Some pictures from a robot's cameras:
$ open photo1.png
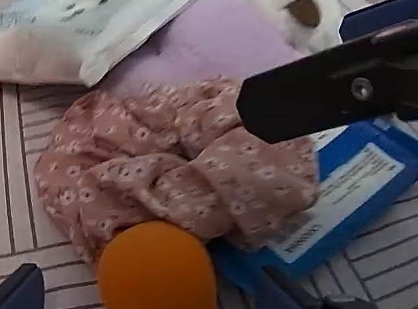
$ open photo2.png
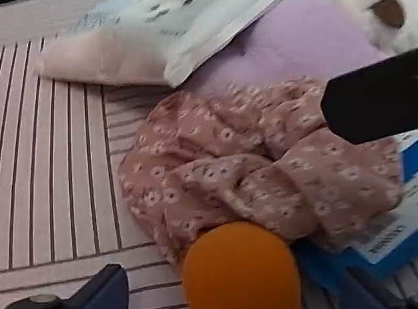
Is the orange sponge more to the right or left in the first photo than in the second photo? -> left
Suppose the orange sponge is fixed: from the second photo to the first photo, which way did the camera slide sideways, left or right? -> right
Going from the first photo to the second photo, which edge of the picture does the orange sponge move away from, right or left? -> left
